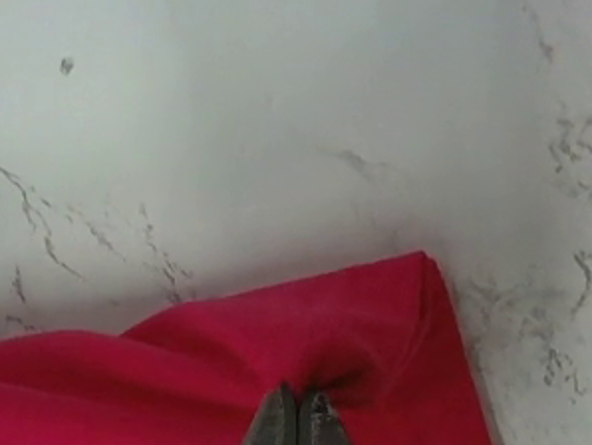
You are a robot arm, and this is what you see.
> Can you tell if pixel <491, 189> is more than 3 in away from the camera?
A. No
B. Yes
B
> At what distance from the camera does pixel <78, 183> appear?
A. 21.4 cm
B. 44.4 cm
A
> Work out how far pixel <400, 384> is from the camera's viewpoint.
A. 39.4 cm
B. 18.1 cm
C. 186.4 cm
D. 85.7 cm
B
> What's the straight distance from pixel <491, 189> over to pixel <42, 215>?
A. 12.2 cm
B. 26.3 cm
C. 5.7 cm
A
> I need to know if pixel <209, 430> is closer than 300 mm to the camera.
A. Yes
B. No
A
